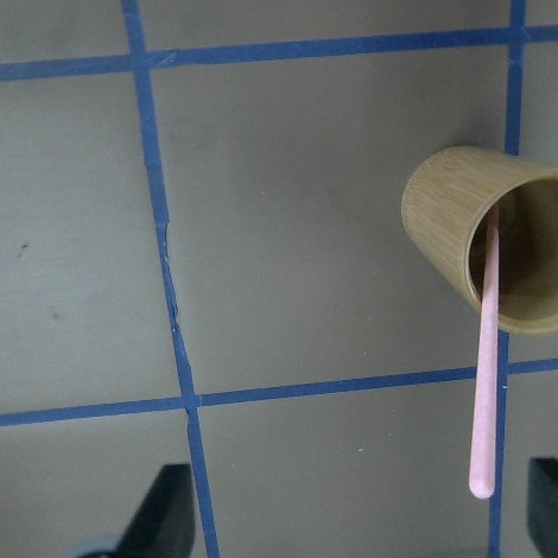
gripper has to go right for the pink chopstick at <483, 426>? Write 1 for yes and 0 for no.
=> 1
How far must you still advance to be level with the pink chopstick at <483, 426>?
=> 5.5cm
